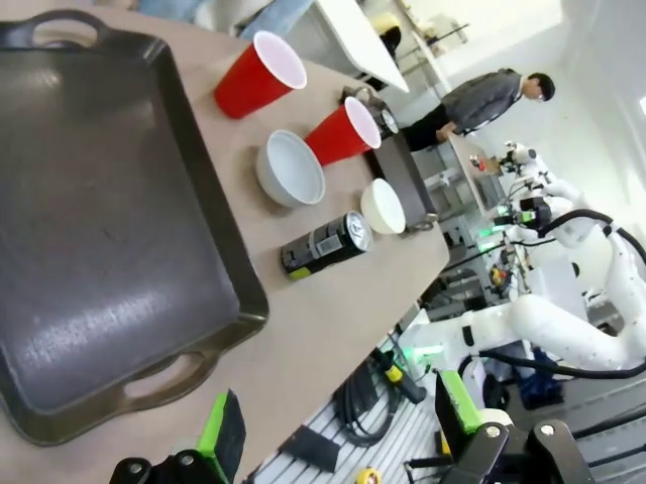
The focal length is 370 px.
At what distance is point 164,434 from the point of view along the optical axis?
0.280m

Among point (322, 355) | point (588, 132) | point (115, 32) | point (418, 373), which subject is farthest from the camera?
point (588, 132)

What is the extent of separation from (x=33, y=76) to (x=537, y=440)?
44.7cm

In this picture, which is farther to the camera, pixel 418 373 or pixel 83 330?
pixel 418 373

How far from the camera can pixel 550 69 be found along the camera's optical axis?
117.20 inches

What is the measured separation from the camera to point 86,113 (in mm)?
311

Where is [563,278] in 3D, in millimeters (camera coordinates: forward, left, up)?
(1873, -1514, -176)

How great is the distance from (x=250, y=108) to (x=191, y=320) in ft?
1.007

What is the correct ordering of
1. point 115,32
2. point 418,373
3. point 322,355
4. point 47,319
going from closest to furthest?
1. point 47,319
2. point 115,32
3. point 322,355
4. point 418,373

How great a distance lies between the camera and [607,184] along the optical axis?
2.820 metres

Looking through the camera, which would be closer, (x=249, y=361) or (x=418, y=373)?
(x=249, y=361)

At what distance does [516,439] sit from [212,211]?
0.381 meters

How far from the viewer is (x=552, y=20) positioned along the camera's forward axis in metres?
2.774

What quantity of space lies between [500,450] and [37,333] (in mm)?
301

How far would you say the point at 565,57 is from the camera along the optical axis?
9.355ft

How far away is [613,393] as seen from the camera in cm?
172.0

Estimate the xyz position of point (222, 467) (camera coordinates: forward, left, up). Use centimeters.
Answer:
(9.1, 2.7, -6.3)

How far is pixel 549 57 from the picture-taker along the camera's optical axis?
2.945 metres

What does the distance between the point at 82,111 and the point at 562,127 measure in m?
4.047

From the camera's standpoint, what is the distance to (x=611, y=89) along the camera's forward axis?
2.652m

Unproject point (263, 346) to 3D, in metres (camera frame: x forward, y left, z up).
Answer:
(0.422, 0.061, -0.115)

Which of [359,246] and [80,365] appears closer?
[80,365]

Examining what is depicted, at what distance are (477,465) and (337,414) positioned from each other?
0.734 metres
